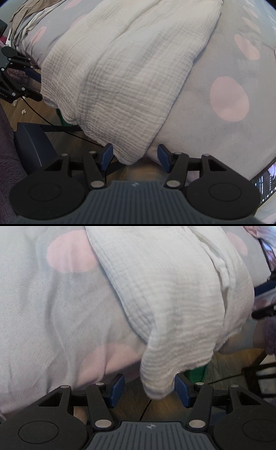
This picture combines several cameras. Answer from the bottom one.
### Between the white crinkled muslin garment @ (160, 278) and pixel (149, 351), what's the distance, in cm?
~6 centimeters

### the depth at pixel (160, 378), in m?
It's about 0.15 meters away.

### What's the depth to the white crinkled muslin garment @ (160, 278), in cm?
That's 13 centimeters.

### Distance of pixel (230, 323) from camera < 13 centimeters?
no

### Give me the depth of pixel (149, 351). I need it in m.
Looks like 0.14 meters.

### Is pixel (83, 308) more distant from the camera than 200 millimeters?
no

